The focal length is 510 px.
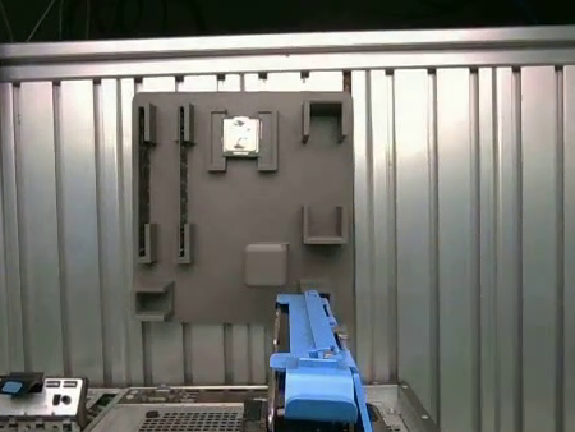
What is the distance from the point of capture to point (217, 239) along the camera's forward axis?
0.47 metres

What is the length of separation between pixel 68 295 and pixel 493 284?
0.41 m

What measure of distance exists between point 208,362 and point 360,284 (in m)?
0.16

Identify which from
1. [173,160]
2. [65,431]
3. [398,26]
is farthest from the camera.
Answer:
[398,26]

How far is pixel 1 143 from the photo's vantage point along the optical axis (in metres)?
0.48

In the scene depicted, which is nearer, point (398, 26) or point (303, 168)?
point (303, 168)

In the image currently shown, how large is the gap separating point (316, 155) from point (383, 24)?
0.97m

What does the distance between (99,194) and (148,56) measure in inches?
5.56

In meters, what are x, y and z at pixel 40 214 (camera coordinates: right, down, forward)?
(-0.239, -0.002, 0.483)

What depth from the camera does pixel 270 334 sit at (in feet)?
1.58

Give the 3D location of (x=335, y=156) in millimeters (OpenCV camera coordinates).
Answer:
(45, -55, 475)

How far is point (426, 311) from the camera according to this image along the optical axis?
48.2 centimetres

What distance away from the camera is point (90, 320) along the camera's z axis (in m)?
0.48

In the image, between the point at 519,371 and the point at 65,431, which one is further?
the point at 519,371

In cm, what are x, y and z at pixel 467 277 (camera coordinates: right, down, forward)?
(17.1, 5.9, 48.1)

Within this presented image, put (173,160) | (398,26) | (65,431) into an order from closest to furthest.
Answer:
(65,431), (173,160), (398,26)

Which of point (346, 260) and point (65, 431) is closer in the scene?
point (65, 431)

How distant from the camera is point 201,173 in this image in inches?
18.57

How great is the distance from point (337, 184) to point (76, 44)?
0.927 feet

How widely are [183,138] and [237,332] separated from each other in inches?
7.43

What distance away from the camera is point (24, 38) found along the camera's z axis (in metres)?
1.31

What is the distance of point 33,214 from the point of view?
0.48 m

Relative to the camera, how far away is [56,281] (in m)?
0.48
